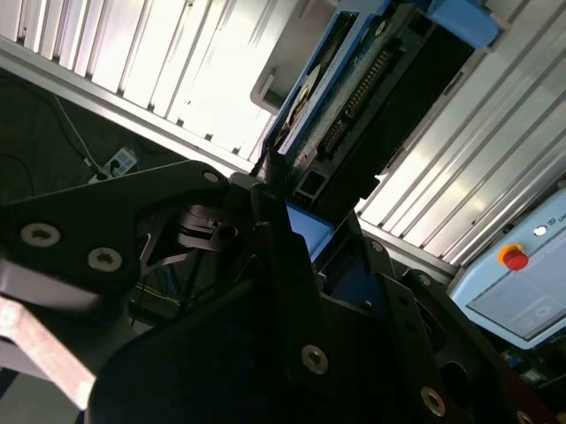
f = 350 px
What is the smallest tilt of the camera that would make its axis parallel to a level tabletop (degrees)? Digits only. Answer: 59
